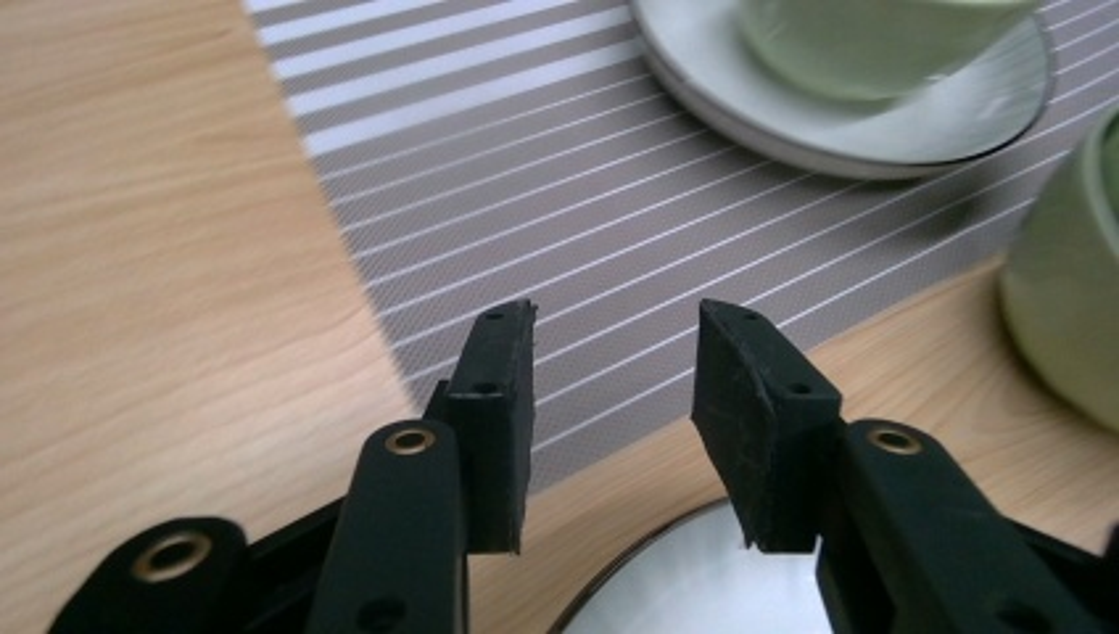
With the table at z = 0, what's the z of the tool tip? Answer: Around 74 mm
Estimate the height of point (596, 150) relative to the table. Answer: Around 0 mm
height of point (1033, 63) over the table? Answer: Around 28 mm
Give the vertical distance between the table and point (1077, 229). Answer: Around 54 mm
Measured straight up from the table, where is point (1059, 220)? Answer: Around 49 mm
